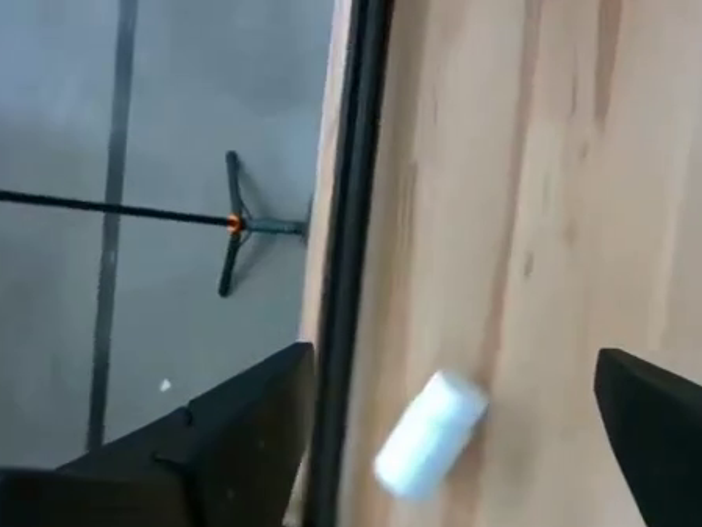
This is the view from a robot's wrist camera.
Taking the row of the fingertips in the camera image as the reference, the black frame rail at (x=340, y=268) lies above it.
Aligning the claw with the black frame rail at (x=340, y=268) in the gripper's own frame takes 63 mm left and 50 mm down.
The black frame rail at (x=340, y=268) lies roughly 240 mm from the fingertips.
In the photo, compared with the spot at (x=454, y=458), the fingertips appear higher.
